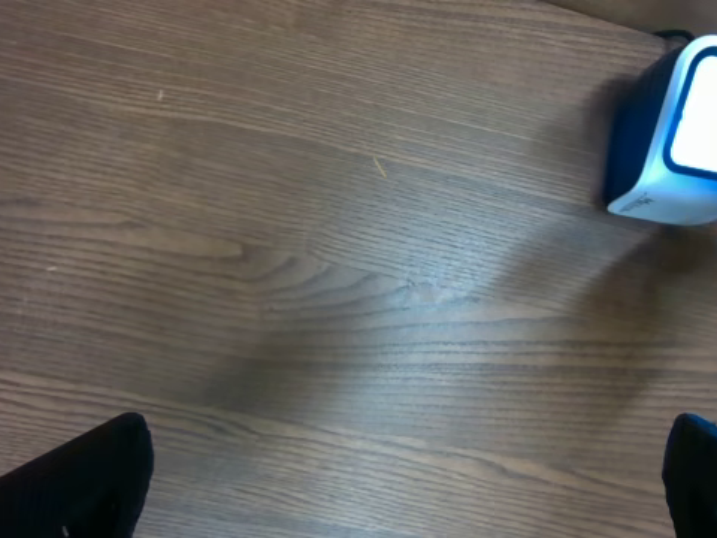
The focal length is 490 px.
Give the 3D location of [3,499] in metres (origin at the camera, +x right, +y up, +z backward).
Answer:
(-0.048, -0.031, -0.069)

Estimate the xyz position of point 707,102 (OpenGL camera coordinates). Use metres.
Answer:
(0.243, 0.116, -0.315)

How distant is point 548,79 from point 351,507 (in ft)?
1.24

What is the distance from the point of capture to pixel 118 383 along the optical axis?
368 mm

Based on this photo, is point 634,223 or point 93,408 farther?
point 634,223

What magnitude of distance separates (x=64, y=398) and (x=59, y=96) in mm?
221

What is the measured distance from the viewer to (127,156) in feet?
1.24

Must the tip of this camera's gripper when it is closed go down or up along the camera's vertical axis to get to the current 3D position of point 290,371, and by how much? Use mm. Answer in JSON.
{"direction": "down", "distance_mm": 44}

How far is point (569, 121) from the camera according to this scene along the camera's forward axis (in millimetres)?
393

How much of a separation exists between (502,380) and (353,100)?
252 mm

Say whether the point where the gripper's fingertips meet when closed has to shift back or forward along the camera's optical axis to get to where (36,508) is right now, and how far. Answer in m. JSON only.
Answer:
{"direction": "back", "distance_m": 0.022}

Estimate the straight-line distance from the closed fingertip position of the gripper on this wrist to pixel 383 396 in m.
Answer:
0.29

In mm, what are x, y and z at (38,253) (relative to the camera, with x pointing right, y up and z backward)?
(-231, 11, -370)

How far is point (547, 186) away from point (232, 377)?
0.958ft

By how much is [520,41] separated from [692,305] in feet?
0.88

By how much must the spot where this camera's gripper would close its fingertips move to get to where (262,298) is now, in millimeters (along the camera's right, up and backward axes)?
(-80, 12, -280)

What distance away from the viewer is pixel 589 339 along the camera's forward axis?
1.261 ft

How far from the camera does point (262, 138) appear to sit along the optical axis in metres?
0.38

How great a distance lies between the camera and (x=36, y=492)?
7.3 cm

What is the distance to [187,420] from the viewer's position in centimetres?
36.8

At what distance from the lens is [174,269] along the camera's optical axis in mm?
374

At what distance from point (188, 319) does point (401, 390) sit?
169mm

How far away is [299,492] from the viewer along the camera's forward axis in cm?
36.9
